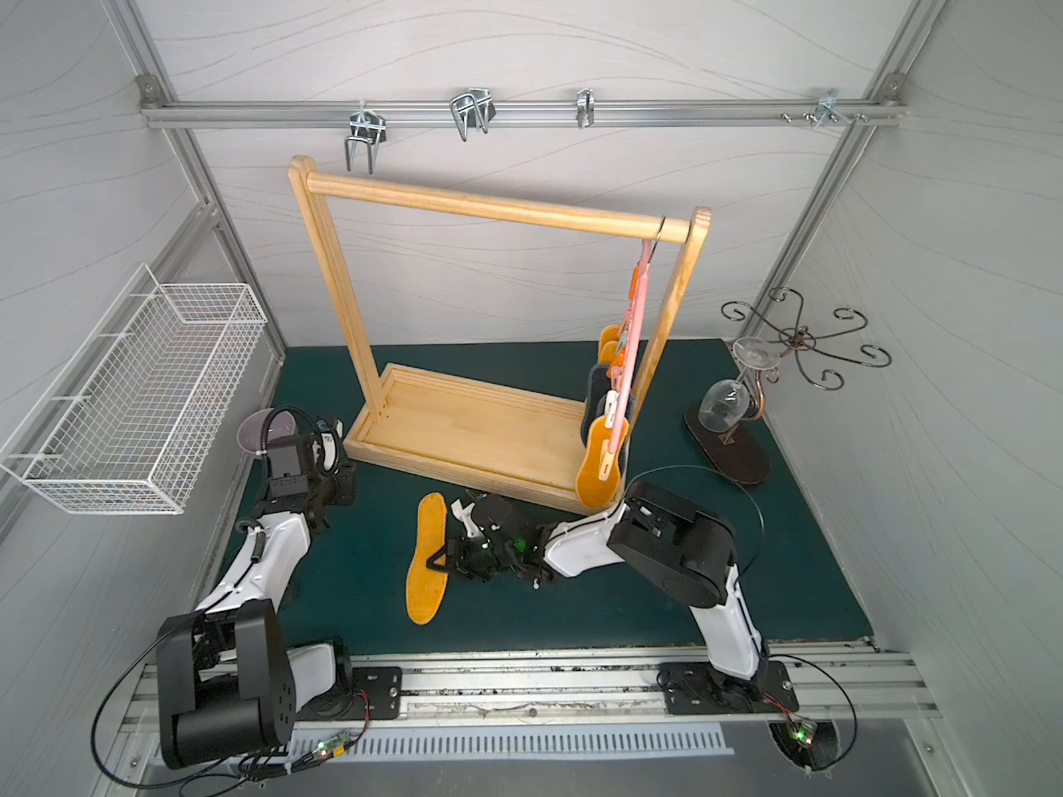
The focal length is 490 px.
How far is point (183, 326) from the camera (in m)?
0.82
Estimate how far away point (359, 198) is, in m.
0.66
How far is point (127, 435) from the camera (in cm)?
68.5
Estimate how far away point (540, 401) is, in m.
1.09
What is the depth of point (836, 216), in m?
0.95
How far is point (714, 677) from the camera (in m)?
0.68
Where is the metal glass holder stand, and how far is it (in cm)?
(744, 448), 103.6 cm
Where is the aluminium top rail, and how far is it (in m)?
(801, 111), 0.813 m
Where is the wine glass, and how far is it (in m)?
(725, 406), 0.870 m
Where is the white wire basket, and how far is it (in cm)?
(135, 414), 70.3 cm
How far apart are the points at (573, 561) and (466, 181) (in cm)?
70.5
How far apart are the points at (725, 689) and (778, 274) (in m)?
0.86
